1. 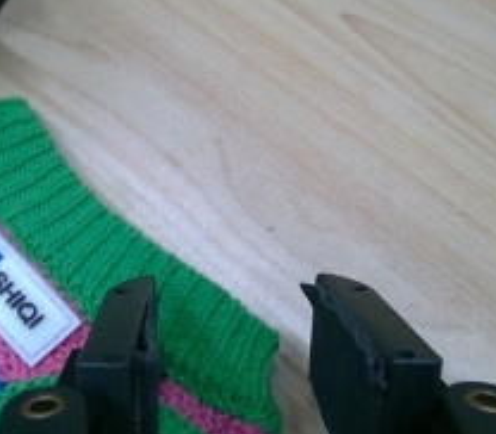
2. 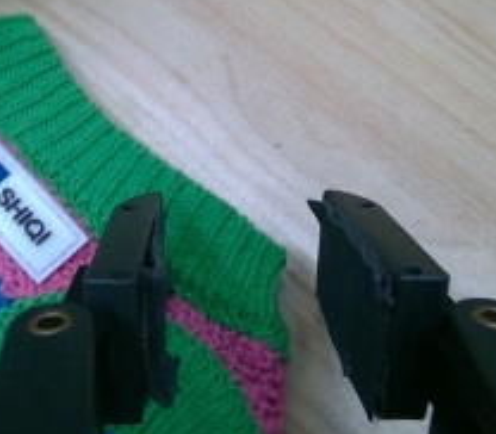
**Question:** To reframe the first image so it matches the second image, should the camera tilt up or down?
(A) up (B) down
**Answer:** (B) down

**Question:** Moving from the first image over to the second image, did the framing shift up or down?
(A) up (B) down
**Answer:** (B) down

